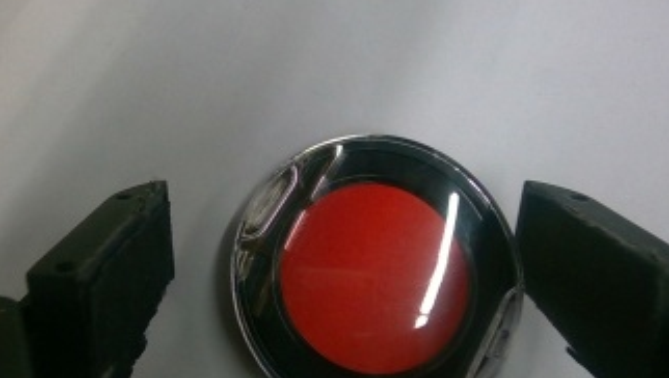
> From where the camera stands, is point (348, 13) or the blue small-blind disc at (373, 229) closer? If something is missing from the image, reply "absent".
absent
> Give the pixel coordinates of the red disc. If something is missing from the image, reply "absent".
(372, 291)
> Given 8 cm, is point (667, 123) nearer the camera than that?
no
